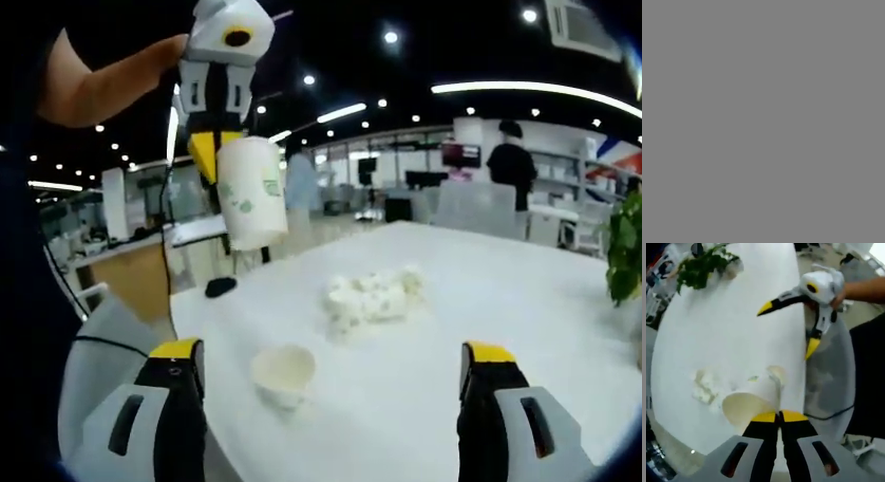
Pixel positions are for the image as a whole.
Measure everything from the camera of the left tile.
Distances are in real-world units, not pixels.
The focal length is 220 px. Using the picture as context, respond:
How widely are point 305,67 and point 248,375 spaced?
12.265 ft

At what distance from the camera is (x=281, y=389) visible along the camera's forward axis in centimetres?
17.7

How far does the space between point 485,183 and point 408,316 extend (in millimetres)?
938

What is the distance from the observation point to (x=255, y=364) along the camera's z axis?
20.8cm

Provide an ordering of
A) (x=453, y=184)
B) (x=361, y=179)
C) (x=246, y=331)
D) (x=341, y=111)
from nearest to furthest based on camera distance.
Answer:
(x=246, y=331) → (x=453, y=184) → (x=341, y=111) → (x=361, y=179)

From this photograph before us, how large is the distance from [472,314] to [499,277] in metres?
0.233

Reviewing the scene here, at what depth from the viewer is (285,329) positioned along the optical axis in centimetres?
39.5

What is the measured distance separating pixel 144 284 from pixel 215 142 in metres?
1.984

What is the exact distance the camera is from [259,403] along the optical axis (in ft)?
0.754

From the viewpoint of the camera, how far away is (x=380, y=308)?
373 millimetres

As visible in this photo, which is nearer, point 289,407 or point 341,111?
point 289,407

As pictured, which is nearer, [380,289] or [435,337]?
[435,337]

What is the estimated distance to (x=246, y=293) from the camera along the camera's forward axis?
1.802 ft

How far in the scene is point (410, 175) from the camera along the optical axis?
466.0 cm

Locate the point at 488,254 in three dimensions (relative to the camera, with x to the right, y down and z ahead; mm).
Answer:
(610, 46, 650)

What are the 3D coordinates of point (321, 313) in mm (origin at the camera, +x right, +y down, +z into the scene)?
(1, 149, 444)

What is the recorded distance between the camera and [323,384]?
261 millimetres
